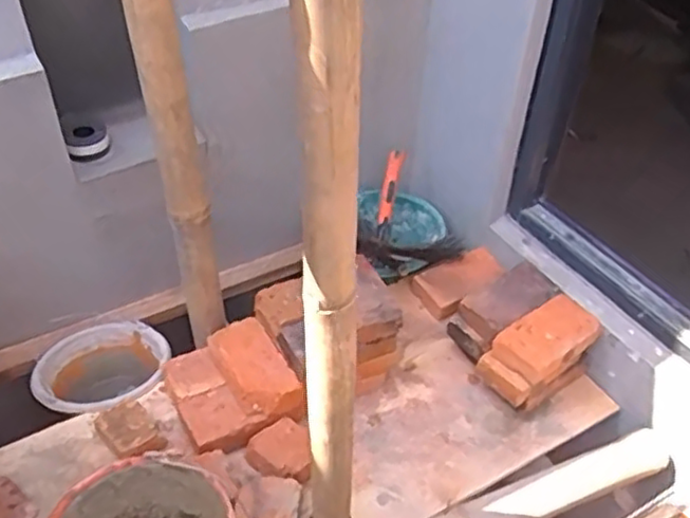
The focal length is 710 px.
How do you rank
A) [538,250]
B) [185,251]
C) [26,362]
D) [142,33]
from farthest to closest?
1. [538,250]
2. [26,362]
3. [185,251]
4. [142,33]

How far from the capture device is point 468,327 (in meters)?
1.340

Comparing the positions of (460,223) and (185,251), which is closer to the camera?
(185,251)

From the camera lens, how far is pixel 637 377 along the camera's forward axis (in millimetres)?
1310

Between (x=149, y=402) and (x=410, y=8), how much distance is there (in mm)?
884

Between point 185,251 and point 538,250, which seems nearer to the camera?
point 185,251

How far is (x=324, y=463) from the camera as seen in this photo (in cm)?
94.4

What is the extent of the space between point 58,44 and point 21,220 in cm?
31.9

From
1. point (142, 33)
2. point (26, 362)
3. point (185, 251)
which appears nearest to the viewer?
point (142, 33)

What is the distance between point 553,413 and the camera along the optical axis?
4.455 ft

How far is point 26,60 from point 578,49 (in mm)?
903

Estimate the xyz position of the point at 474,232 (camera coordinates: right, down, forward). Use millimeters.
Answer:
(273, -57, 1510)

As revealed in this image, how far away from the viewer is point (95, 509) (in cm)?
94.6

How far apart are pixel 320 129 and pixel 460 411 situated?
861 mm

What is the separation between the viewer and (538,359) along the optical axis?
1.258m

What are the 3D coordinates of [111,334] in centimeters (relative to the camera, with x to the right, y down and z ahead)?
(-46.6, 15.1, 139.7)

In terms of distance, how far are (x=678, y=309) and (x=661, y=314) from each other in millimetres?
29

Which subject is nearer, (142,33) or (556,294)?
(142,33)

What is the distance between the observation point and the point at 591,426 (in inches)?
54.04

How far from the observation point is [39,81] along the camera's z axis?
107.6 cm

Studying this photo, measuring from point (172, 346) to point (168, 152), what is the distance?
50.4 centimetres

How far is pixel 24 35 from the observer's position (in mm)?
1049

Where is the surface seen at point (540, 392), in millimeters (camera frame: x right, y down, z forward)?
(362, 248, 1335)
